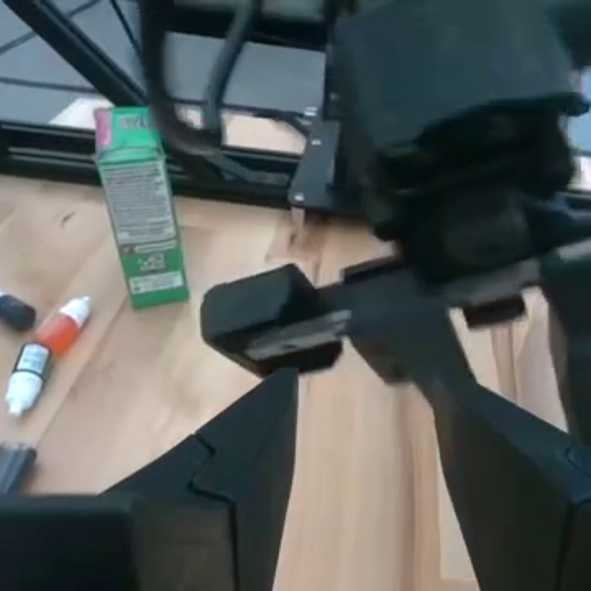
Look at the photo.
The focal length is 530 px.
Work out how far left or right the white cap near column 23, row 384 is from the claw.
Answer:
Left by 19.3 cm
Would the white cap near column 23, row 384 remain out ahead of the end effector after it moves 30 cm forward? True or false?
Answer:
False
